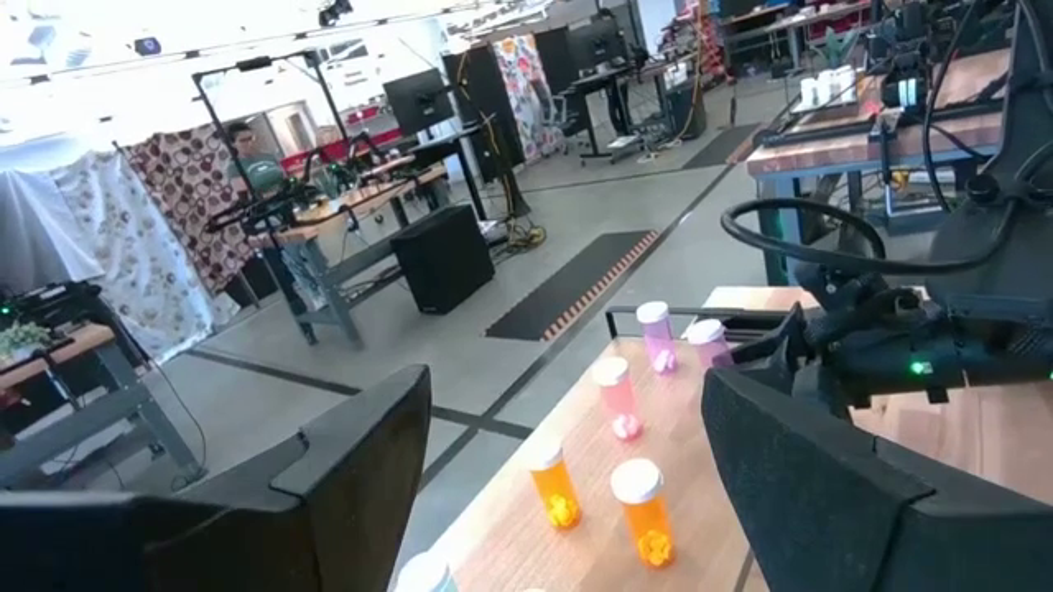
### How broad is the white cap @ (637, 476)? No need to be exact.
3 centimeters

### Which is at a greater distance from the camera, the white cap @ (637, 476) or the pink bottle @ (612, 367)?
The pink bottle

